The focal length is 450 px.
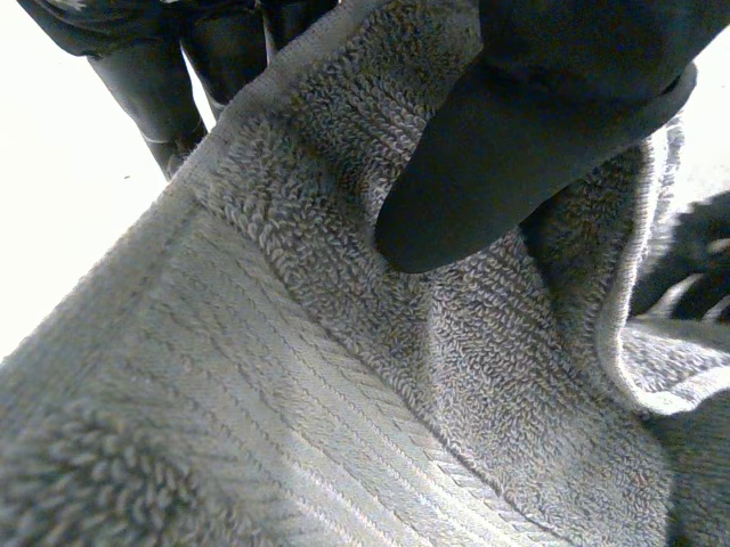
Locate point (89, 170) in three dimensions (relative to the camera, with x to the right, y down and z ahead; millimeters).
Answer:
(-339, -131, 545)

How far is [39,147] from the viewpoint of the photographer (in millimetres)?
521

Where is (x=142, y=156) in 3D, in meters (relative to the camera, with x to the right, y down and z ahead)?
(-0.282, -0.152, 0.560)

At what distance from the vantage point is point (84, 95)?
52.2 cm

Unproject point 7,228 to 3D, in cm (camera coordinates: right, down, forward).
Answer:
(-43.0, -5.9, 53.2)

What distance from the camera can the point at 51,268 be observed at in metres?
0.511

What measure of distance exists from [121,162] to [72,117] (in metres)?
0.069

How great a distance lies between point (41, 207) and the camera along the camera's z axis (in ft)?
1.766

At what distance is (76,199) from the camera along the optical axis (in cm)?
54.9

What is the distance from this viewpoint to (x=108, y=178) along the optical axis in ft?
1.819

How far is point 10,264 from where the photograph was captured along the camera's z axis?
50.1cm

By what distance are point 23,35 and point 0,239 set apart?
23.3 centimetres

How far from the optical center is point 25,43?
491 millimetres

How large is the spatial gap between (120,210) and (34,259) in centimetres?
11.0

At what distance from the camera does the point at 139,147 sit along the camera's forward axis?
55.6 cm
